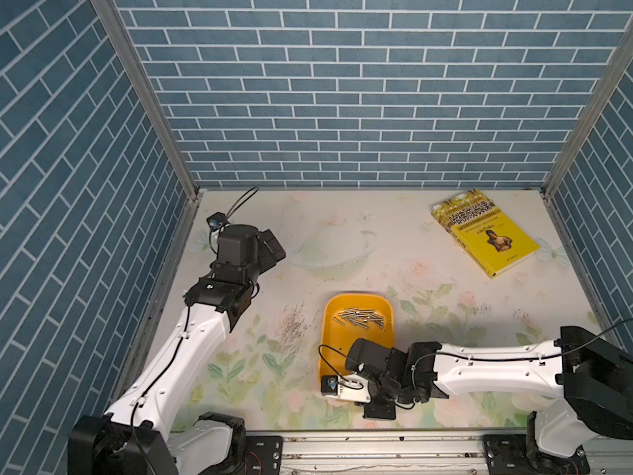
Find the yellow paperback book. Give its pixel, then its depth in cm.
(498, 245), 105.4 cm
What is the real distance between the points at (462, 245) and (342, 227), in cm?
35.5
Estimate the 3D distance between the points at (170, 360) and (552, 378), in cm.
47.0
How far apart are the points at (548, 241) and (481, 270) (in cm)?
24.6
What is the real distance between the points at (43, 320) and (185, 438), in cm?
36.2
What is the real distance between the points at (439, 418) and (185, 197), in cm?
100.4
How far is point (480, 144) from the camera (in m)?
1.136
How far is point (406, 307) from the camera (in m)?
0.968
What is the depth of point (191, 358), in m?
0.485
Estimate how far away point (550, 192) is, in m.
1.258
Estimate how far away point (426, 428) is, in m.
0.785
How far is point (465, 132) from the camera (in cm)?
110.4
